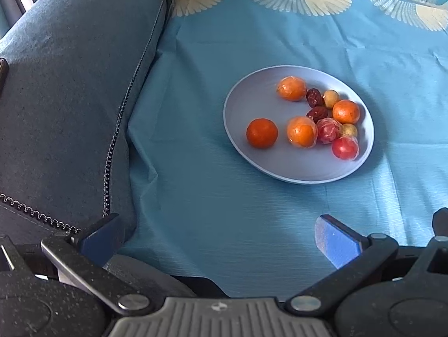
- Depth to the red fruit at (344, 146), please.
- Seen from the camera, the red fruit at (344, 146) lies at a depth of 33 centimeters.
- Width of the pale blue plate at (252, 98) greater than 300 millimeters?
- no
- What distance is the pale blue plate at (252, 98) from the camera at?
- Looking through the camera, the pale blue plate at (252, 98) is about 39 centimeters away.
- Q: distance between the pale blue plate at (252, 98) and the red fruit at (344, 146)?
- The straight-line distance between the pale blue plate at (252, 98) and the red fruit at (344, 146) is 14 centimeters.
